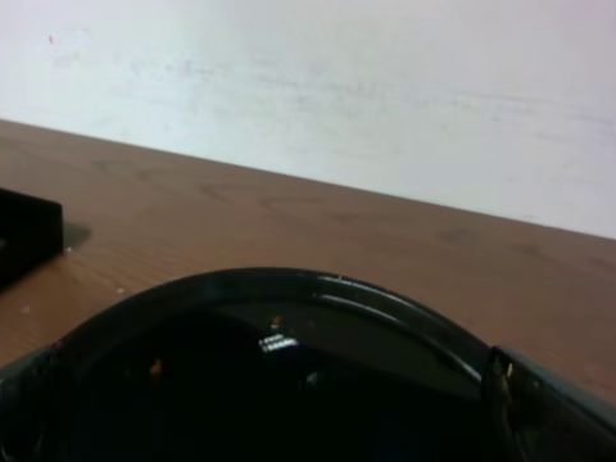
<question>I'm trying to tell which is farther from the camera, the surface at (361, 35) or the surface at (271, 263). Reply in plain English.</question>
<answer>The surface at (361, 35) is farther.</answer>
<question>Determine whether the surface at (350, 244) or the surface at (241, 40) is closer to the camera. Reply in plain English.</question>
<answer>The surface at (350, 244), I think.</answer>
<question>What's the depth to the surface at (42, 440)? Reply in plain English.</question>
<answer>The depth is 83 mm.</answer>
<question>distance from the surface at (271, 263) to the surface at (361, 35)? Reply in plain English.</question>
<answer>I'd say 312 mm.</answer>
